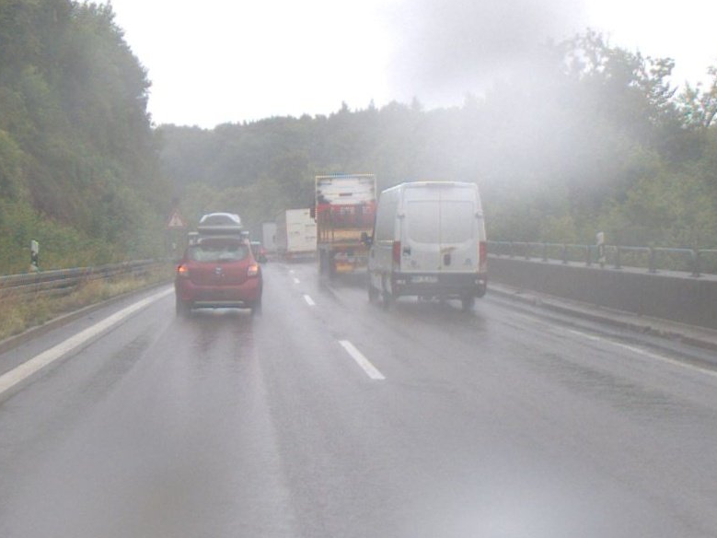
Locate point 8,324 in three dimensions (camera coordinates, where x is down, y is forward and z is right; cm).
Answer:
(79, 2167, -517)

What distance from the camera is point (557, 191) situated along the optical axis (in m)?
54.1

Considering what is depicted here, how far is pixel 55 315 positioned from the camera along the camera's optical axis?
2597 centimetres

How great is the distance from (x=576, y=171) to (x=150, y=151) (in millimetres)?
29891

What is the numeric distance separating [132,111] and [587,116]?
29756 mm

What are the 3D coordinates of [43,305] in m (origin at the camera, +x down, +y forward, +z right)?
(0.66, 27.67, -5.93)

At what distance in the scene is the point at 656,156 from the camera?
57.7 meters

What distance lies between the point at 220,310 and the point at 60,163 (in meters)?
47.6

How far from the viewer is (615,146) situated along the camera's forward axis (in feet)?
193

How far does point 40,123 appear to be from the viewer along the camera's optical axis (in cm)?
7464

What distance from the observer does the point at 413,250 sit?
30021 millimetres

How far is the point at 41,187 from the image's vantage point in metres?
71.5

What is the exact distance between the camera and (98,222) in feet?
256

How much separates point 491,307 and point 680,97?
44913 mm

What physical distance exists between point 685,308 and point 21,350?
1062 cm

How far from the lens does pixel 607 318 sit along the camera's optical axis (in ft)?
87.3

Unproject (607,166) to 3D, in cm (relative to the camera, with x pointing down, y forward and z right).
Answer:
(-360, 5545, 911)

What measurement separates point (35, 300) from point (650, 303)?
1094cm
